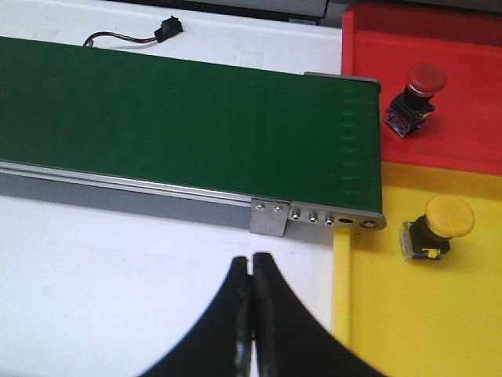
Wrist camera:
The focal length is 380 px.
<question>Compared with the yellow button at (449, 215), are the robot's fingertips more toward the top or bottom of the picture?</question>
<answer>bottom</answer>
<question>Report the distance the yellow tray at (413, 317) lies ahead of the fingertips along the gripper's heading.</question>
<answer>~0.174 m</answer>
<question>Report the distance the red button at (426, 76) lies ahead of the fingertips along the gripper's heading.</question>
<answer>~0.298 m</answer>
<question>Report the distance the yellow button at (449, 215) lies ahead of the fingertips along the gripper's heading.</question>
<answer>~0.181 m</answer>
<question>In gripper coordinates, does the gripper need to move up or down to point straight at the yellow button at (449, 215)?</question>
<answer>down</answer>
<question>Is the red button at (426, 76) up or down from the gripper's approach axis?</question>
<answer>up</answer>
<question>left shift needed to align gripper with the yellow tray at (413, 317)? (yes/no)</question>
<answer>no</answer>
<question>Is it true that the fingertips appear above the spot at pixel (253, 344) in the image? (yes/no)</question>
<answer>yes</answer>
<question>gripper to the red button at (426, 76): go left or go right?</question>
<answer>right</answer>
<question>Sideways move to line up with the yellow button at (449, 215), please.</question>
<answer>right by 0.159 m</answer>
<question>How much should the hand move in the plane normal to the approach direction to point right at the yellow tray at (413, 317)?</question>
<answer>right by 0.142 m and down by 0.160 m</answer>
